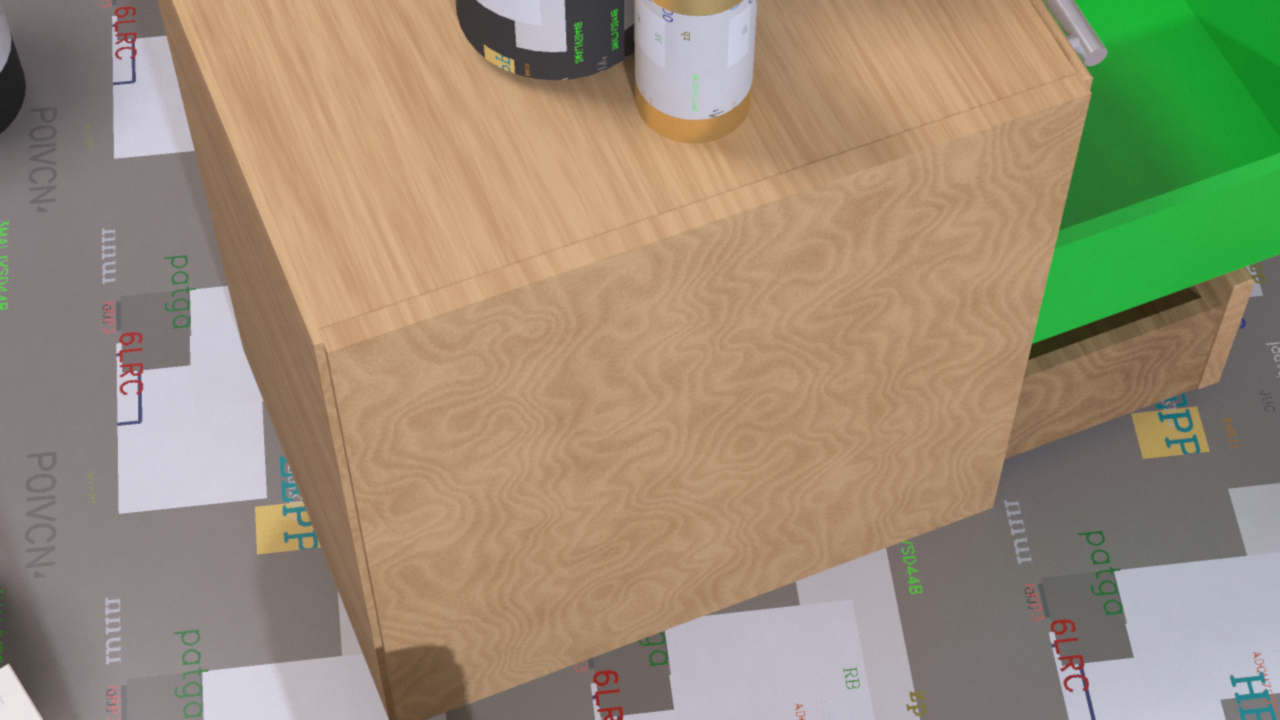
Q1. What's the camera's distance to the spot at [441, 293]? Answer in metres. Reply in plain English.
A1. Looks like 0.941 metres.

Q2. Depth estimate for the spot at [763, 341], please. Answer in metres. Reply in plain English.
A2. About 1.046 metres from the camera.

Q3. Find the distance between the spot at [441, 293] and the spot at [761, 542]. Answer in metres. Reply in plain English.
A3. The distance is about 0.310 metres.

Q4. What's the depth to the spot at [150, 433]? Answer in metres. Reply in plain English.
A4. Looks like 1.295 metres.

